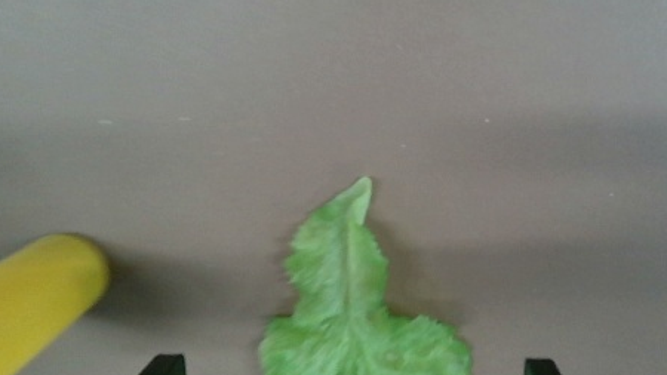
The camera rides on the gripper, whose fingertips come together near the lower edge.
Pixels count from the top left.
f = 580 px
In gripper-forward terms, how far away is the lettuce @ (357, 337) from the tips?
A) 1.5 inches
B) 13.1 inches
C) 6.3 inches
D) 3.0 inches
C)
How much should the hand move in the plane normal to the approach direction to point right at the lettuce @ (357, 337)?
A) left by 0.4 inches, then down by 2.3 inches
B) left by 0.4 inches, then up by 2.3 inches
A)
